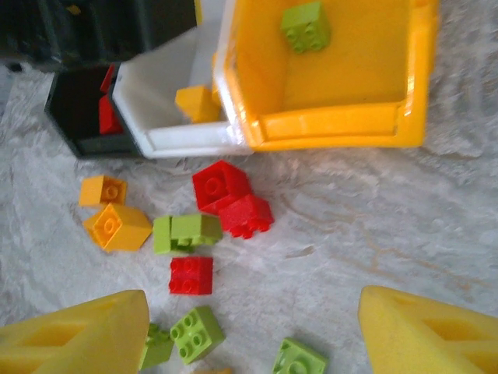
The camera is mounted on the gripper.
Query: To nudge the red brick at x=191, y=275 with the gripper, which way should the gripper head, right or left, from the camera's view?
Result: left
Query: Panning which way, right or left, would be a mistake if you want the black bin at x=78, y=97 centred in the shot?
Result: right
